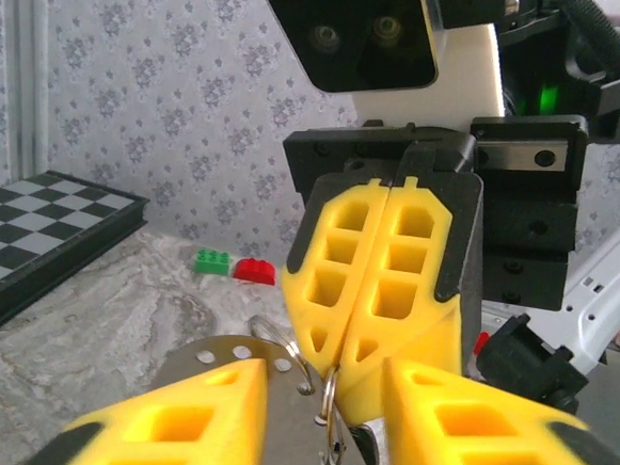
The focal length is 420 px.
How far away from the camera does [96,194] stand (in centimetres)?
65.3

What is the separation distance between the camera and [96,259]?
0.573 meters

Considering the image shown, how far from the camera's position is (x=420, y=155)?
12.9cm

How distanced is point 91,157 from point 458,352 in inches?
30.58

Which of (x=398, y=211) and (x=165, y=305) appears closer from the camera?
(x=398, y=211)

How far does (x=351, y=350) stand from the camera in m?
0.104

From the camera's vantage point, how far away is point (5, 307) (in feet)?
1.425

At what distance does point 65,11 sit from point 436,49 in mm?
737

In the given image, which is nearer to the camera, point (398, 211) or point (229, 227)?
point (398, 211)

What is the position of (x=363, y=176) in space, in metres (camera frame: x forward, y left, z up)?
(0.135, -0.017, 0.018)

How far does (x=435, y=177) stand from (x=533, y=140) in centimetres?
3.5

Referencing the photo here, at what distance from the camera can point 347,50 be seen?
0.123 m

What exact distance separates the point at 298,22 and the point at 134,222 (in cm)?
61.1

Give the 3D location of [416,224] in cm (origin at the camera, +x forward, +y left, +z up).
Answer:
(12.2, -3.1, 0.2)

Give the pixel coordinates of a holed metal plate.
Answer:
(226, 355)

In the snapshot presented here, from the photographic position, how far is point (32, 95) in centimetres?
69.0

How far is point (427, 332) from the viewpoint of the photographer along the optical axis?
0.100 meters

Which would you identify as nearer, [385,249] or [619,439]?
[385,249]
